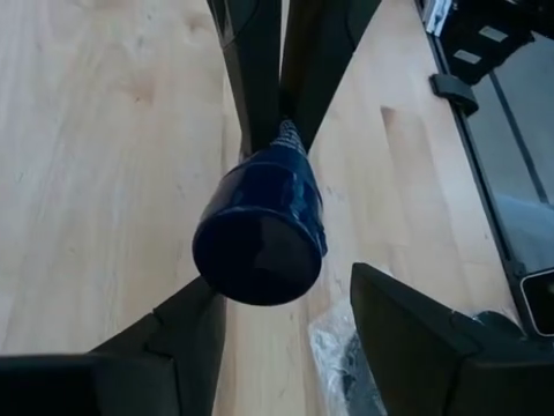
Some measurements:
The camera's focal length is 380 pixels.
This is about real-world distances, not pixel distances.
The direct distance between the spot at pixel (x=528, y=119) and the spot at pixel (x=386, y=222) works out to two hundred twenty-one centimetres.
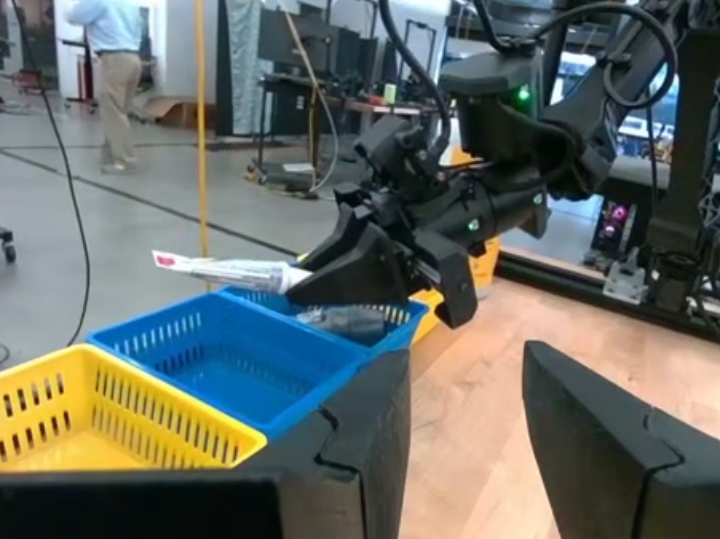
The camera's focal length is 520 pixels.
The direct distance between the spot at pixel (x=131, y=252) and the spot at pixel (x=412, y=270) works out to two hundred eighty-eight centimetres.
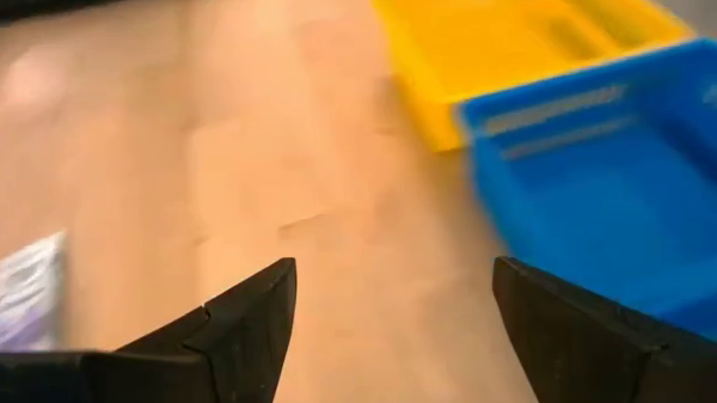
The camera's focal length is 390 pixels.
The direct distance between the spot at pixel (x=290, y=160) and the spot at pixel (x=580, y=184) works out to eighteen centimetres.
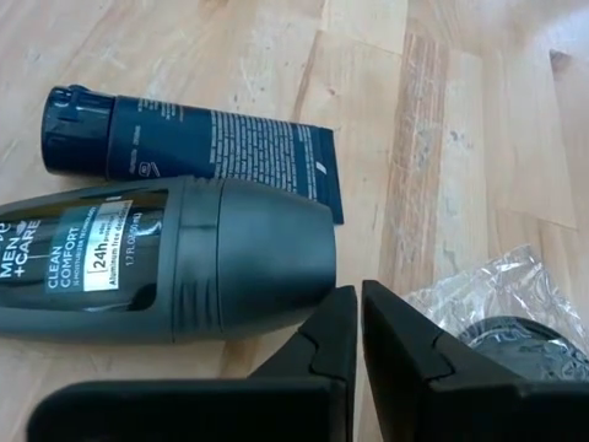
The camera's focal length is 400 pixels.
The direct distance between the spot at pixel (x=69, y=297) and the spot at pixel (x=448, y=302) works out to twelve centimetres.
